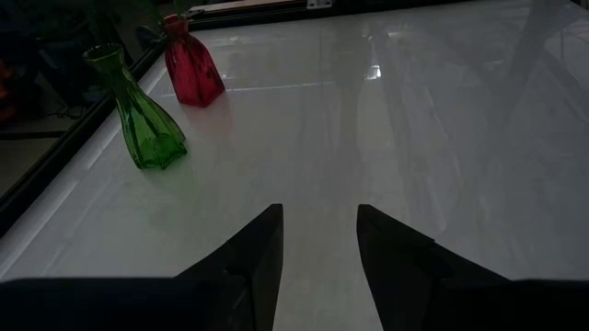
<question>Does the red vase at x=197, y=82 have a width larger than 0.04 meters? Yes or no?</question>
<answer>yes</answer>
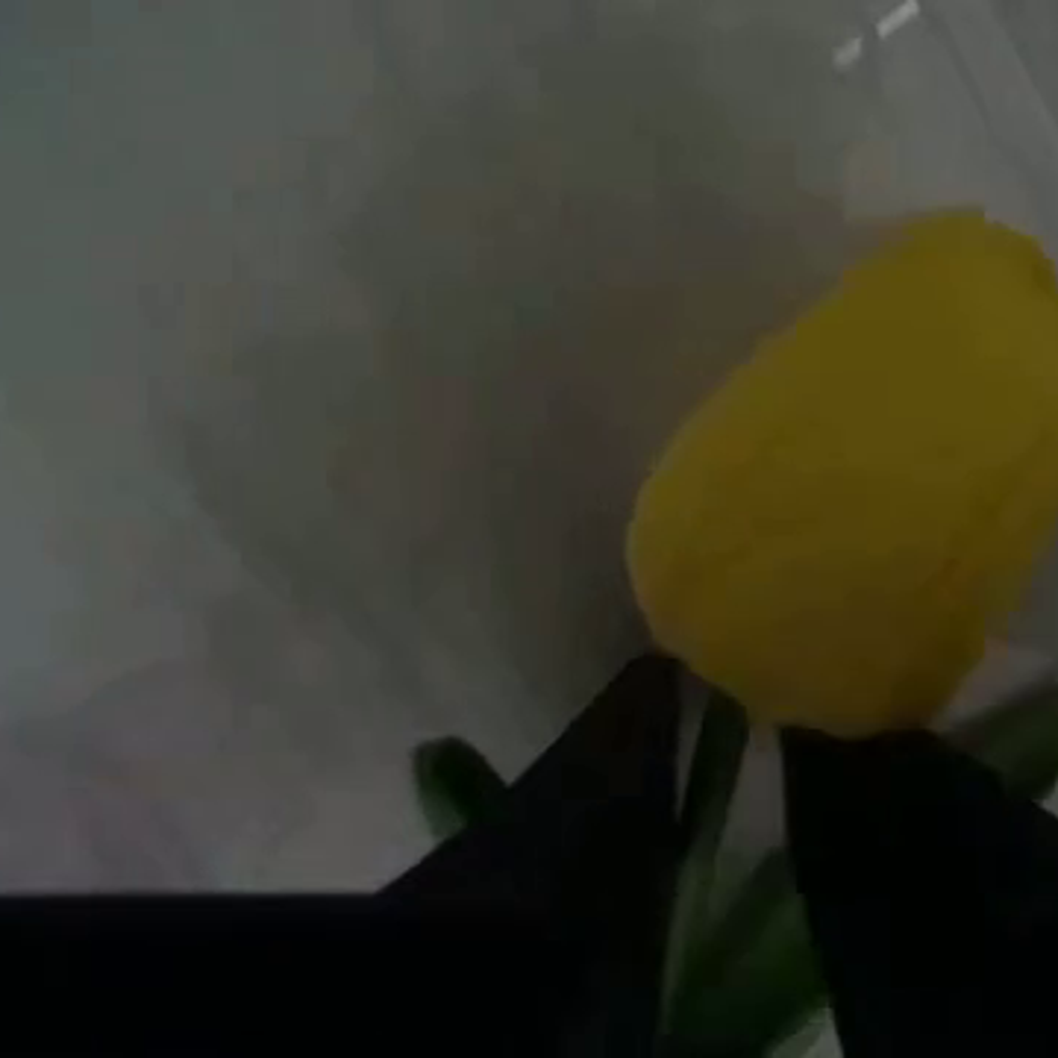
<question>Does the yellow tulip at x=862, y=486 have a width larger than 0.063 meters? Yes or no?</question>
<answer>no</answer>
